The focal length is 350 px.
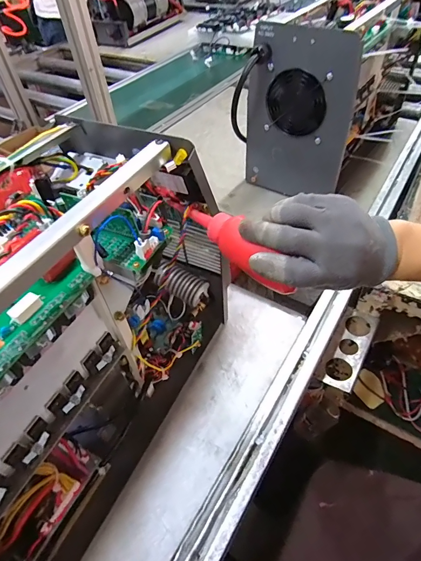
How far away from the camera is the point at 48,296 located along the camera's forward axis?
0.266m

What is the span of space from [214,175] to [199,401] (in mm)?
545

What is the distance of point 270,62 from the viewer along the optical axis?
0.591 metres

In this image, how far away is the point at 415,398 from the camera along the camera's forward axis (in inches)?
32.74

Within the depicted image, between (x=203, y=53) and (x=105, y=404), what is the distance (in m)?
1.506

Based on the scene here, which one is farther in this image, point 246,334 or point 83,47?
point 83,47

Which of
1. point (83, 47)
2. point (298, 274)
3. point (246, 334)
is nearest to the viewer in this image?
point (298, 274)

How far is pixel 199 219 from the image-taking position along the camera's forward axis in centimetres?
34.9

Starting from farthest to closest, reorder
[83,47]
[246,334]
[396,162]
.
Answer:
[396,162] > [83,47] > [246,334]

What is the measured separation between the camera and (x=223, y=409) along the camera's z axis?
0.450 m

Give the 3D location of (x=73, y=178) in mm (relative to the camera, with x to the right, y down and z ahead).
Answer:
(-145, -107, 366)

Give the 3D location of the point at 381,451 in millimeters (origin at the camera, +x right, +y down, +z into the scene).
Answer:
(550, 550, 1111)

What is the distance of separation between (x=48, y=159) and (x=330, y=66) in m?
0.448

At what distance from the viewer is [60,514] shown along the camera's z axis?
1.154 feet

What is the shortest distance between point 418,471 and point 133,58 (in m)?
1.884

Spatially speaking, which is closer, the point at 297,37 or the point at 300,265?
the point at 300,265

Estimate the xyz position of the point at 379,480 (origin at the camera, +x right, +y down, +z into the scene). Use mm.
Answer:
(245, 291, 502)

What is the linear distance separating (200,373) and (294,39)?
0.537 metres

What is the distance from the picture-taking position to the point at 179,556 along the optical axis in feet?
1.172

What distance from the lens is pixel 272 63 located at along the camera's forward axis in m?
0.590

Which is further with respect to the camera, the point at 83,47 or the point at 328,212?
the point at 83,47

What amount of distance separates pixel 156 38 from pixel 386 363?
164.3cm

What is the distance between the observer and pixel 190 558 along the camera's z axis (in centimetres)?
35.6
